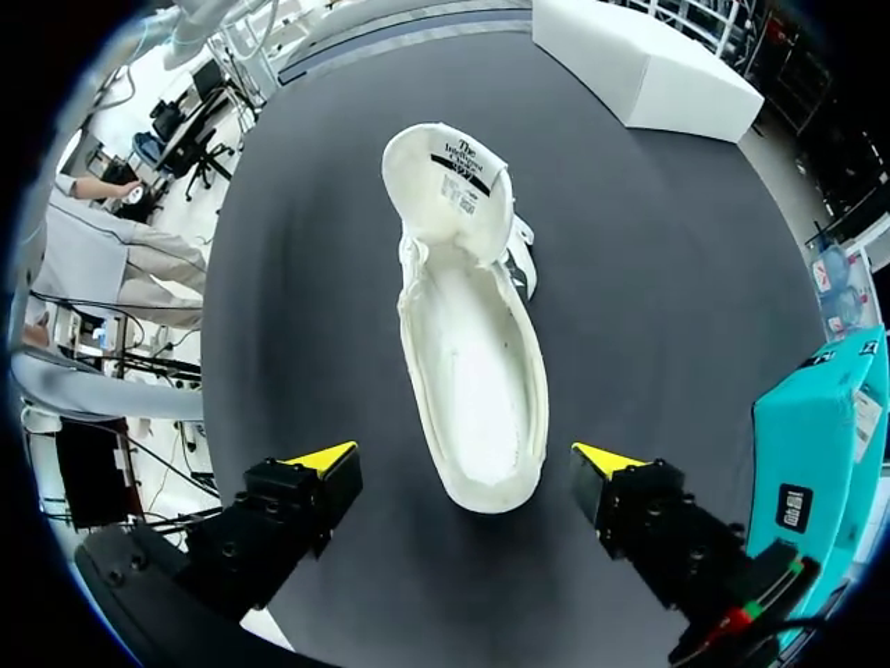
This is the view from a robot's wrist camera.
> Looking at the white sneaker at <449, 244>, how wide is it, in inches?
2.7 in
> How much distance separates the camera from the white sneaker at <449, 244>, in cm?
16.1 cm
